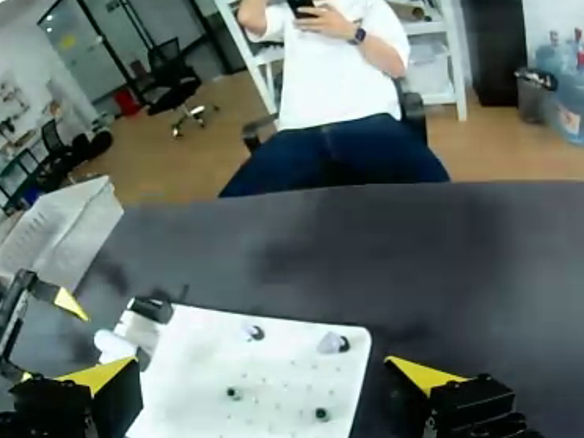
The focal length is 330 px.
In camera coordinates, the surface at (344, 292) has a depth of 30.5 cm.
Measured from the camera, the surface at (101, 192) is 52.8 cm away.
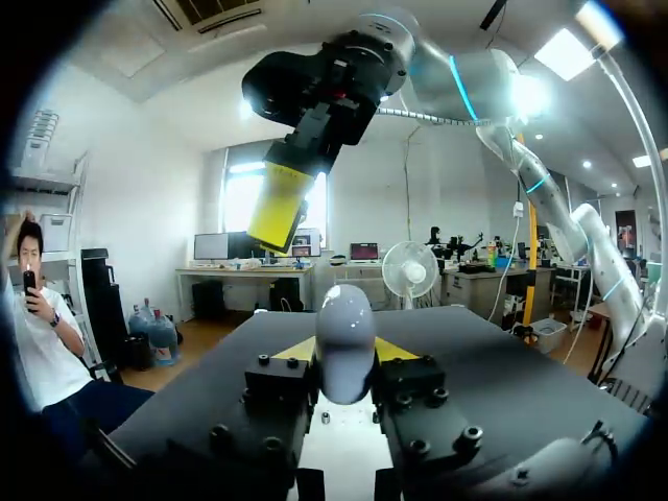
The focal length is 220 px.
In camera coordinates, the surface at (475, 166) has a depth of 263.5 cm.
Measured from the camera, the surface at (412, 165) is 274.4 cm away.
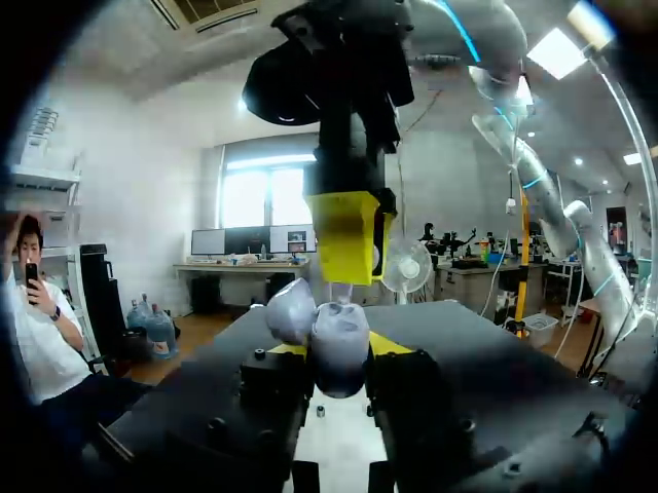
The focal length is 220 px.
In camera coordinates, the surface at (228, 190) has a depth of 294.2 cm.
Measured from the camera, the surface at (358, 432) is 17.2 cm away.
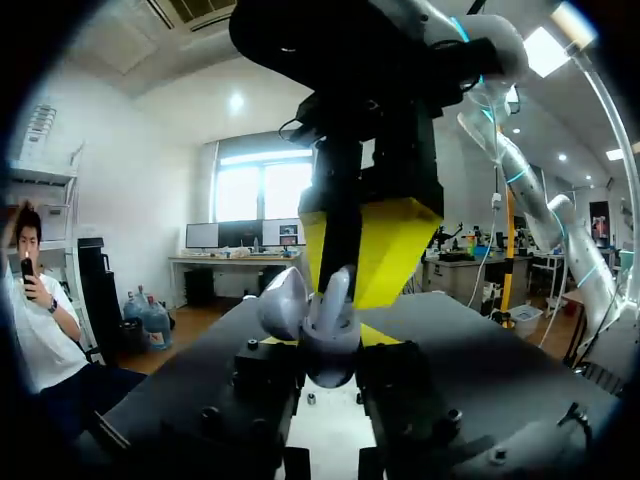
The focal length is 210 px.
In camera coordinates, the surface at (479, 157) has a depth of 254.5 cm.
Measured from the camera, the surface at (249, 155) is 289.1 cm away.
